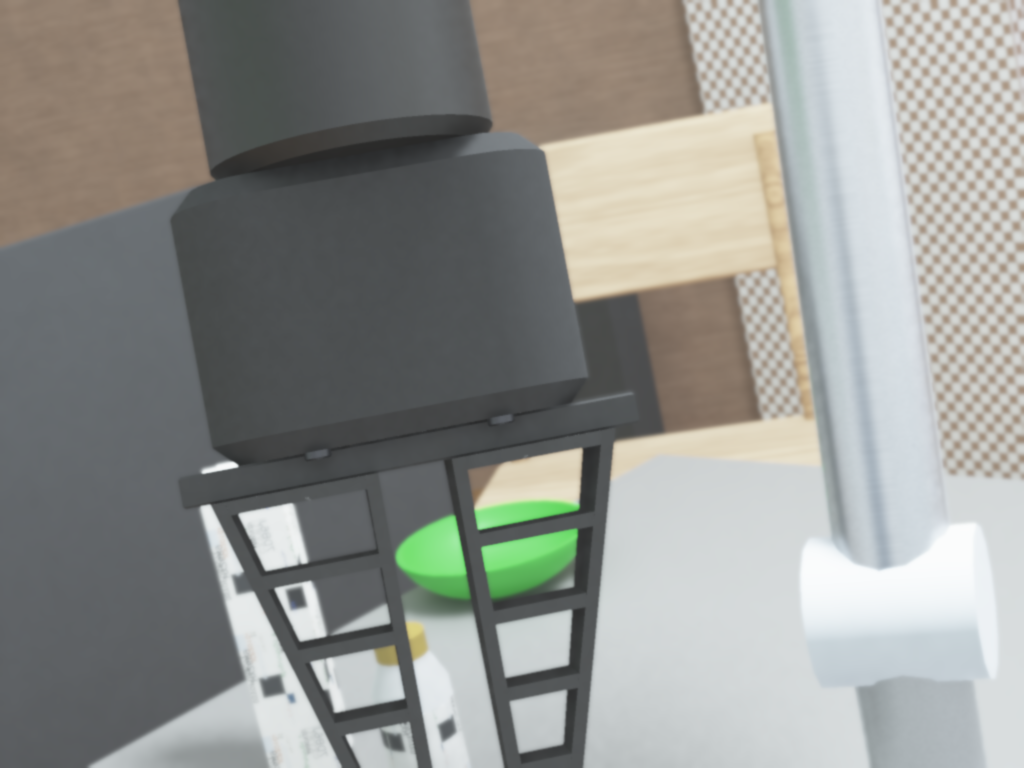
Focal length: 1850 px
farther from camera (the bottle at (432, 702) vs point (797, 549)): Point (797, 549).
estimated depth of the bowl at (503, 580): 4.3 ft.
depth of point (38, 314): 4.8 ft.
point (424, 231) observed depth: 1.1 ft.
